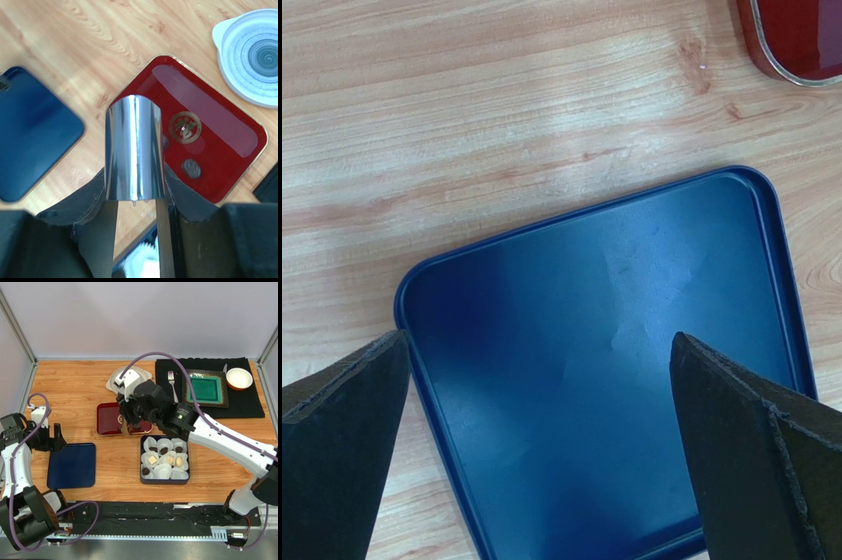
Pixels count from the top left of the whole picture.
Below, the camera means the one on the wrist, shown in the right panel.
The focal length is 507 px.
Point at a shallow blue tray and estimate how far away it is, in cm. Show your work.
Position in the image: (599, 373)
Opposite edges: (435, 441), (805, 332)
Size in pixels = √((805 - 435)² + (441 - 332)²) = 386 px
True size ≈ 19.3 cm
Distance from the camera = focal length × true size / size in pixels = 507 × 19.3 / 386 = 25.4 cm
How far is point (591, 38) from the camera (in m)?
0.225
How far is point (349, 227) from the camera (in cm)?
21.7
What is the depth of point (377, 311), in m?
0.224
